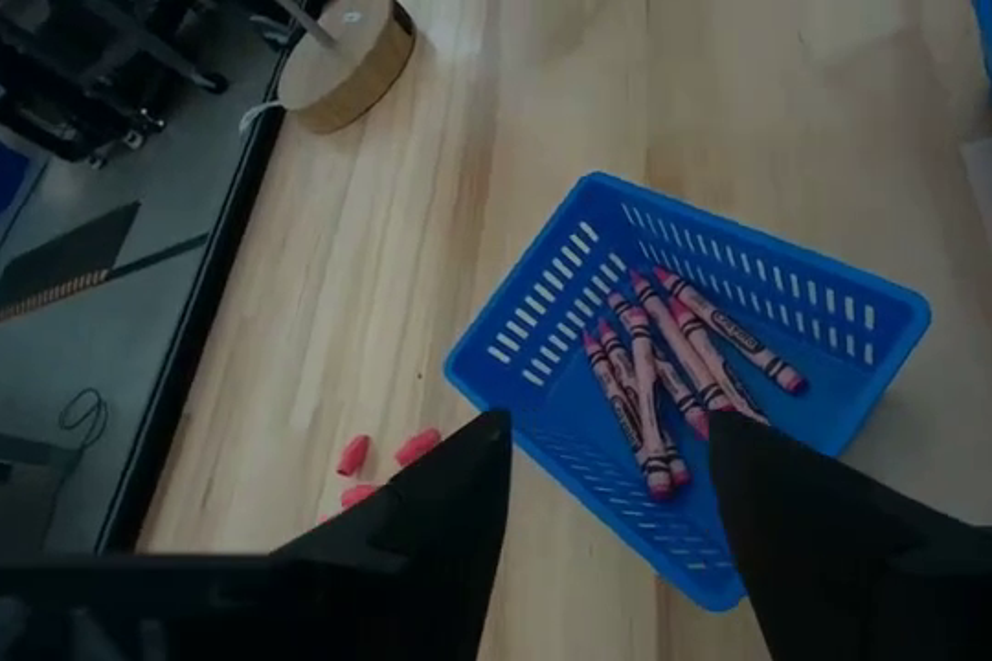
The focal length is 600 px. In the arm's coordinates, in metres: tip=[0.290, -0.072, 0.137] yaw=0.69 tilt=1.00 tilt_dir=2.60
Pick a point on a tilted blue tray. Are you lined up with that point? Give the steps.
Tilted blue tray: pixel (838, 302)
Where the gripper would land if lowered straight down: (772, 574)
Offset right in the image: about 0.045 m
Offset up in the image: about 0.077 m
Image right, in the arm's axes = (cos(yaw), sin(yaw)) = (cos(0.69), sin(0.69)) = (0.771, 0.637)
Image up, in the arm's axes = (-sin(yaw), cos(yaw)) = (-0.637, 0.771)
Move = offset right * image right + offset up * image up = 0.045 * (0.771, 0.637) + 0.077 * (-0.637, 0.771) = (-0.014, 0.088) m
Goal = tip + move = (0.290, -0.072) + (-0.014, 0.088) = (0.276, 0.016) m
Length of the move = sqrt((-0.014)^2 + 0.088^2) = 0.089 m
Lined up (within 0.02 m)? 0.089 >= 0.02, so no
